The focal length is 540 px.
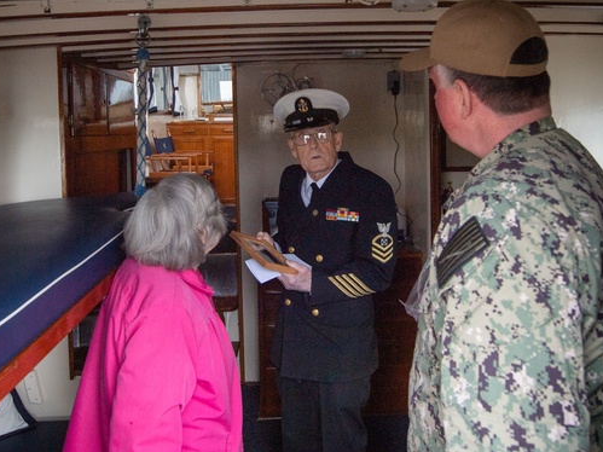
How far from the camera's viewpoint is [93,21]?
2.71 meters

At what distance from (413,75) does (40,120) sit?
2801 millimetres

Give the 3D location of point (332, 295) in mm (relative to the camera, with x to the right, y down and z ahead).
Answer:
(153, 344, 2770)

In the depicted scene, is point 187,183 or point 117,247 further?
point 117,247

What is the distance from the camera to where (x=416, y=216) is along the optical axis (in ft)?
14.7

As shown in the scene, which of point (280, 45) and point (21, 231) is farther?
point (280, 45)

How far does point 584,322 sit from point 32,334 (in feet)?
4.61

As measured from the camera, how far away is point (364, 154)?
4893mm

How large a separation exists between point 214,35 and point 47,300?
191cm

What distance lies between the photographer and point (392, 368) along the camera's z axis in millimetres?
4245

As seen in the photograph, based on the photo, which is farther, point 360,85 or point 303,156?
point 360,85

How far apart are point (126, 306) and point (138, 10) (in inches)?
53.0

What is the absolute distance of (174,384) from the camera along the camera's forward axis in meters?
1.72

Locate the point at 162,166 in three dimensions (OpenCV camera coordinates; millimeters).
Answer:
(-2657, -1151, 10216)

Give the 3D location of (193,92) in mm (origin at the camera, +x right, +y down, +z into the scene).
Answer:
(-2921, -3619, 14399)

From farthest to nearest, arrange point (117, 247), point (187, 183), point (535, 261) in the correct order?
1. point (117, 247)
2. point (187, 183)
3. point (535, 261)

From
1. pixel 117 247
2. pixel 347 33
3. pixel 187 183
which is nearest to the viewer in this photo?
pixel 187 183

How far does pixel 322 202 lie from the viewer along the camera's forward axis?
9.82 feet

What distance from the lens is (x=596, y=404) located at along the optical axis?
1251mm

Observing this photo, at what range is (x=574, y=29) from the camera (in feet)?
9.94

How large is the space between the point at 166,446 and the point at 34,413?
9.18 ft

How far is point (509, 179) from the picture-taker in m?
1.19

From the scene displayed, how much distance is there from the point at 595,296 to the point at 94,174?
3859 millimetres
